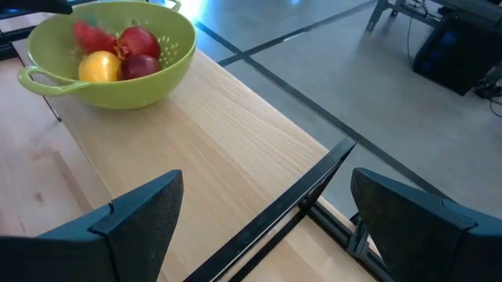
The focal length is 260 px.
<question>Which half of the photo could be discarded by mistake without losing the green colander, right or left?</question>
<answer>Right</answer>
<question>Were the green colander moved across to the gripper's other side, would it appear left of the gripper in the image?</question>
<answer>No</answer>
